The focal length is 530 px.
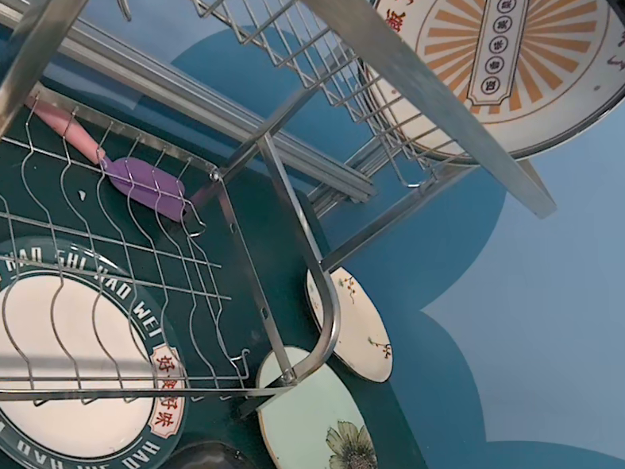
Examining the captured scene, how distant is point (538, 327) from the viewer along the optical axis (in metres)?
0.807

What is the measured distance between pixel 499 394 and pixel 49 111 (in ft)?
2.310

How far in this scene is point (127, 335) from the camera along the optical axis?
0.444 meters

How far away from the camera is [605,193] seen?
2.595 ft

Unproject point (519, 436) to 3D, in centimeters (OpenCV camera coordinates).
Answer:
(30.2, 28.3, 79.4)

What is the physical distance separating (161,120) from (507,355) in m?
0.587

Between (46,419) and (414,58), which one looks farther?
(46,419)

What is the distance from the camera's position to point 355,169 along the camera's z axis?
969mm

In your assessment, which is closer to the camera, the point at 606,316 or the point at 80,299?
the point at 80,299

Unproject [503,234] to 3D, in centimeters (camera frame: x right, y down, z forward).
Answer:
(28.4, 1.0, 85.2)

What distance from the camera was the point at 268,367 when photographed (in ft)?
1.866

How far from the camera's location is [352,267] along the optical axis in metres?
0.978

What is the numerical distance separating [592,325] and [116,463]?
2.187 ft

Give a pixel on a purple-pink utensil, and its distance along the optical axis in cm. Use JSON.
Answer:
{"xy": [141, 184], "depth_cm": 56.6}

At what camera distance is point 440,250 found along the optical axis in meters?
0.900

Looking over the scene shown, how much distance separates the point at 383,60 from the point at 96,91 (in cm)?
47.9

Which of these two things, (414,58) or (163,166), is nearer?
(414,58)

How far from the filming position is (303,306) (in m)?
0.730
